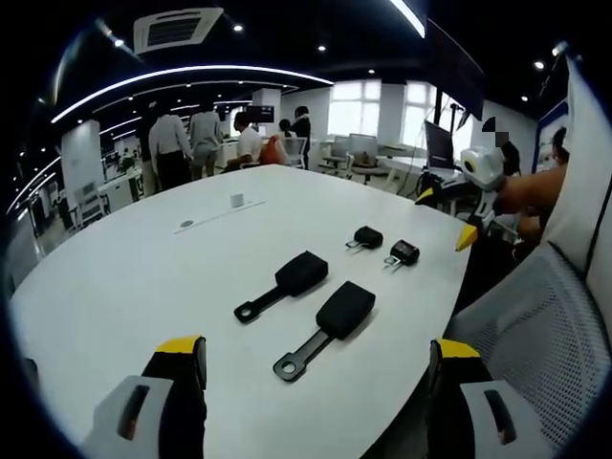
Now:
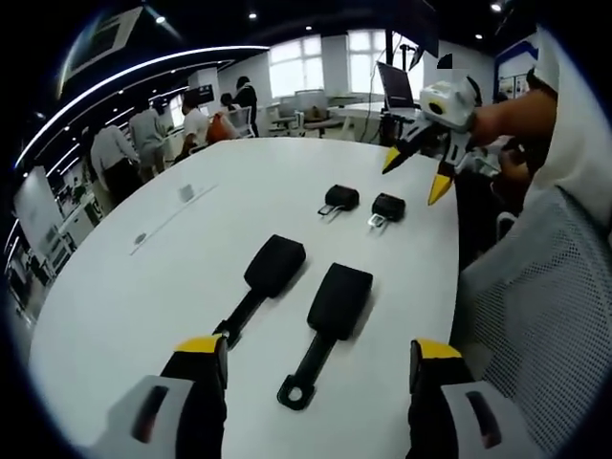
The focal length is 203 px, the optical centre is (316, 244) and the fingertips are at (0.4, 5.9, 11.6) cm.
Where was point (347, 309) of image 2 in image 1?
[350, 313]
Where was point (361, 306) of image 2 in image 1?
[362, 318]
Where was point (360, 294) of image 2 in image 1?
[363, 307]
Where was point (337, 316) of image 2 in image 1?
[339, 320]
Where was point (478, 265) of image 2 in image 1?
[470, 309]
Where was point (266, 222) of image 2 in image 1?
[300, 240]
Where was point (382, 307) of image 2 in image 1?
[379, 324]
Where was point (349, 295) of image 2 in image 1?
[354, 305]
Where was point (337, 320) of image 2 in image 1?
[338, 323]
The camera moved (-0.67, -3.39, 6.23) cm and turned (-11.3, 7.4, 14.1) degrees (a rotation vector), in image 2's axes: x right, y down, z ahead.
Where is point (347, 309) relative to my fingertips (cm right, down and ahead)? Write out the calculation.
Match in image 1: (350, 313)
Lens distortion: small
Without the rotation = (350, 313) rotated by (11.3, -7.4, -14.1) degrees = (333, 264)
Disparity in y = 264 - 309 = -45 px
Pixels from centre = 264 - 244 = 20 px
Depth = (focal length * move down - pixels from centre * move ahead) / disparity = (203 * (-3.39) - 20 * 6.23) / (-45) = (-688.17 - 124.6) / (-45) = -812.77 / (-45) = 18.1 cm
Right of the camera ~ 2.9 cm
Down from the camera ~ 6.0 cm
Offset = (right, down, depth) - fingertips = (2.9, 6.0, 18.1) - (0.4, 5.9, 11.6) = (2.5, 0.1, 6.5) cm
Between the fingers? no
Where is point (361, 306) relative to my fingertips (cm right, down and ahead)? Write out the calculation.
Match in image 1: (362, 318)
Lens distortion: small
Without the rotation = (362, 318) rotated by (11.3, -7.4, -14.1) degrees = (345, 265)
Disparity in y = 265 - 306 = -41 px
Pixels from centre = 265 - 244 = 21 px
Depth = (focal length * move down - pixels from centre * move ahead) / disparity = (203 * (-3.39) - 21 * 6.23) / (-41) = (-688.17 - 130.83) / (-41) = -819 / (-41) = 20.0 cm
Right of the camera ~ 4.7 cm
Down from the camera ~ 6.4 cm
Offset = (right, down, depth) - fingertips = (4.7, 6.4, 20.0) - (0.4, 5.9, 11.6) = (4.3, 0.5, 8.4) cm
Between the fingers? no
